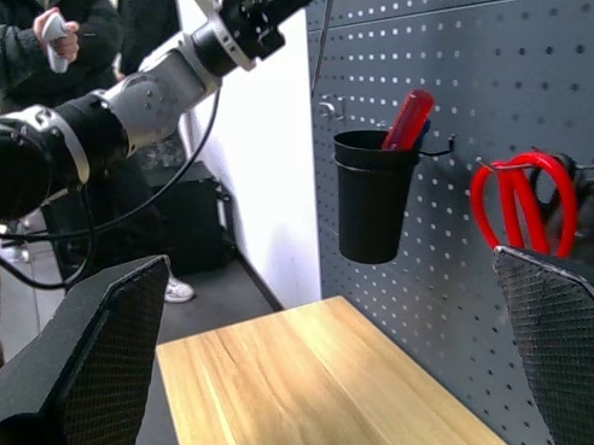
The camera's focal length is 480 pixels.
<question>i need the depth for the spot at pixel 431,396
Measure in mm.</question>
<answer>524</answer>
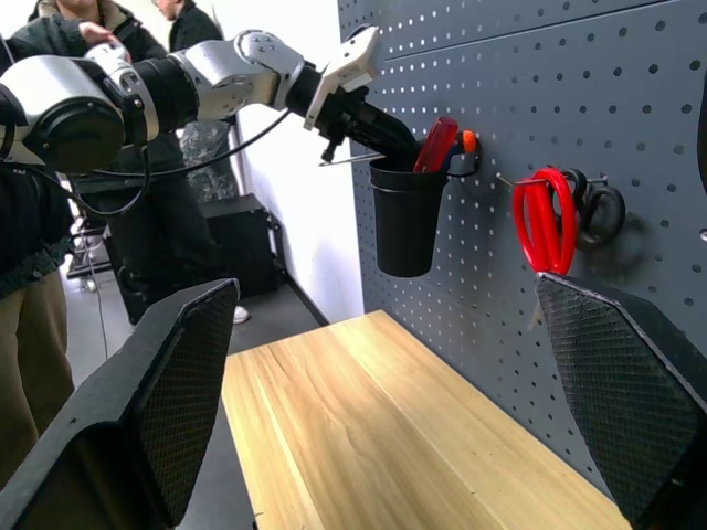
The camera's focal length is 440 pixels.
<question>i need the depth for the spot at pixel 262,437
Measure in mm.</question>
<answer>500</answer>
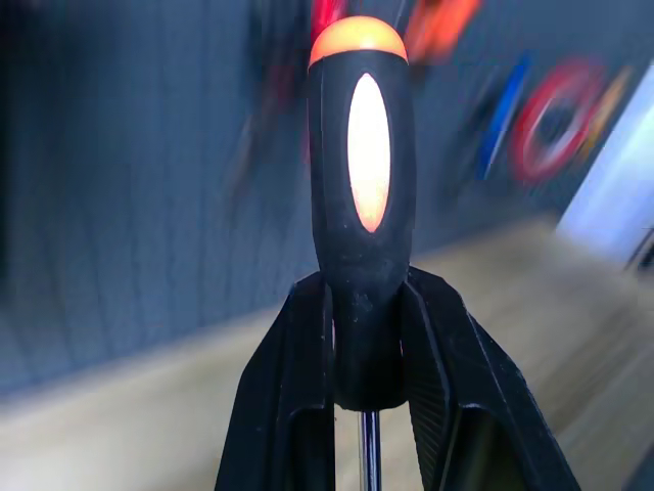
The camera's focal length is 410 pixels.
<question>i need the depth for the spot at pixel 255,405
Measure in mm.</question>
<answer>63</answer>
